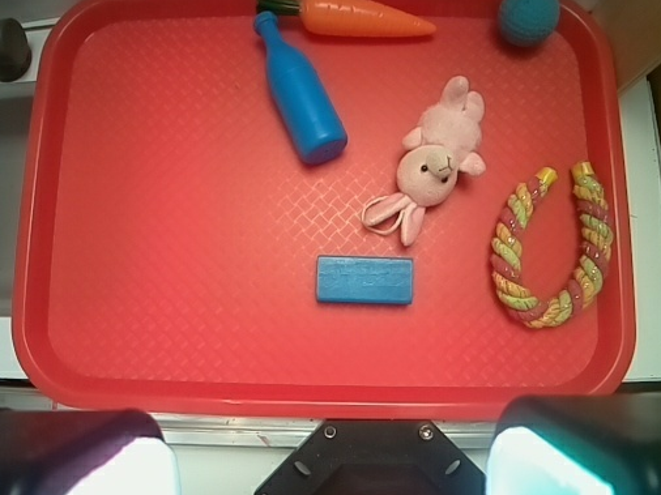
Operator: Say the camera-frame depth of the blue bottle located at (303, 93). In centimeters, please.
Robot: 27.8 cm.
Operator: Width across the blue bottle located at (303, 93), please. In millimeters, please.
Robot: 32 mm.
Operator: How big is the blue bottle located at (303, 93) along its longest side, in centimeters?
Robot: 11.3 cm.
